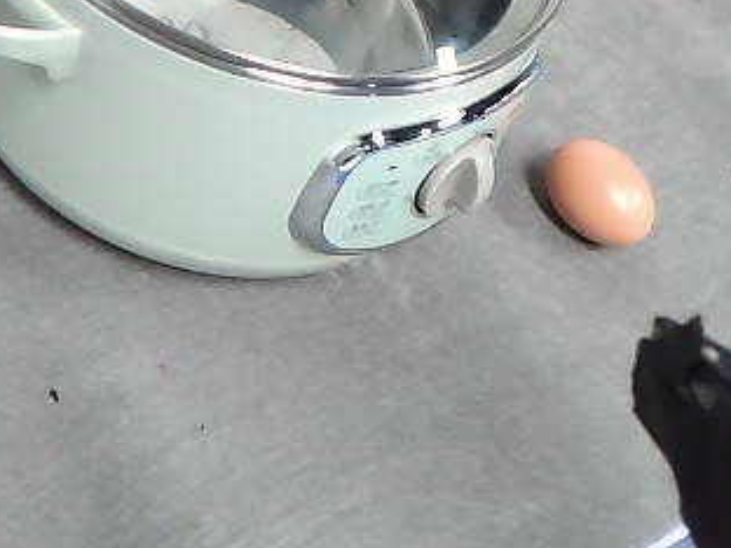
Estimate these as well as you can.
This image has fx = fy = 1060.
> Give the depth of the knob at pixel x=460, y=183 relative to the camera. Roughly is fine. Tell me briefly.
From the viewpoint of this photo, the knob at pixel x=460, y=183 is 16 inches away.
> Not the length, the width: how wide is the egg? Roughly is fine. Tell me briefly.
The physical width of the egg comes out to 2 inches.
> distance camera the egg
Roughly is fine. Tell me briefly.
The egg is at a depth of 20 inches.
